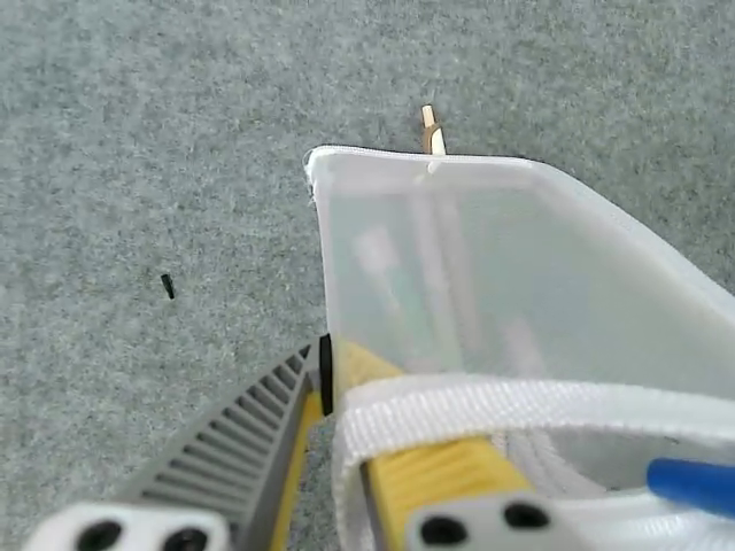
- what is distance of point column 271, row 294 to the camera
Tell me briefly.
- In camera coordinates, point column 271, row 294 has a depth of 0.279 m.
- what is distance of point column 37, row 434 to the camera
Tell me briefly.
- In camera coordinates, point column 37, row 434 has a depth of 0.243 m.
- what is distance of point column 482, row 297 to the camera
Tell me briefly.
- In camera coordinates, point column 482, row 297 has a depth of 0.267 m.
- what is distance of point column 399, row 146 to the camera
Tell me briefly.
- In camera coordinates, point column 399, row 146 has a depth of 0.307 m.
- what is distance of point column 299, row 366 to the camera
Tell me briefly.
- In camera coordinates, point column 299, row 366 has a depth of 0.125 m.
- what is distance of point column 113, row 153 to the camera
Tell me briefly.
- In camera coordinates, point column 113, row 153 has a depth of 0.267 m.
